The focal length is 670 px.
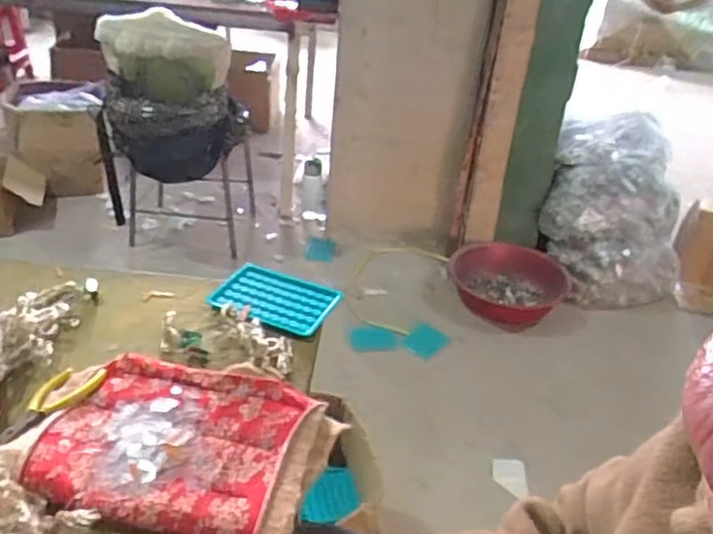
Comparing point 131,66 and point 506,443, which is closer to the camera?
point 506,443

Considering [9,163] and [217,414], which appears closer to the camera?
[217,414]

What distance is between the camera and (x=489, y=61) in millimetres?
1701

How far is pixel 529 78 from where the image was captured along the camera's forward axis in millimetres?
1586

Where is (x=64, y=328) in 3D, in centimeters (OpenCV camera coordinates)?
(-29.4, 6.2, 67.7)

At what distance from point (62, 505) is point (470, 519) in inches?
39.71

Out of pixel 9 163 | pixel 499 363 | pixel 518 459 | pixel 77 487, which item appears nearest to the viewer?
pixel 77 487

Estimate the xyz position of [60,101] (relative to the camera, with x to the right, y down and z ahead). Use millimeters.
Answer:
(-1034, -579, 2348)

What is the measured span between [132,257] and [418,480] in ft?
3.983

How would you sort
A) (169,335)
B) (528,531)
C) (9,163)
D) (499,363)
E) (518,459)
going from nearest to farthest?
(528,531)
(169,335)
(518,459)
(499,363)
(9,163)

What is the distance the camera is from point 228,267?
6.830 feet

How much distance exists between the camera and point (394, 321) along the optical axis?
1.824 meters

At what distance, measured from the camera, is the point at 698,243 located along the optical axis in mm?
2032

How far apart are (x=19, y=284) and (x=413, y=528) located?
0.911 metres

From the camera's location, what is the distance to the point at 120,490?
500 mm

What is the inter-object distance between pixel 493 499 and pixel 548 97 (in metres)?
0.970

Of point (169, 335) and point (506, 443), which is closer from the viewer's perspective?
point (169, 335)

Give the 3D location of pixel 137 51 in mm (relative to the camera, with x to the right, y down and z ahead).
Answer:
(-558, -548, 1710)

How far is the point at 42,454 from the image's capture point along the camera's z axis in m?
0.507

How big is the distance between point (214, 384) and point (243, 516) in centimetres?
14.1

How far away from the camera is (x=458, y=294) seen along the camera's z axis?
191.6 cm

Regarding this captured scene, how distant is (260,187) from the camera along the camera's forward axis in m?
2.454

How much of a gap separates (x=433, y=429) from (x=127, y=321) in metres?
0.938
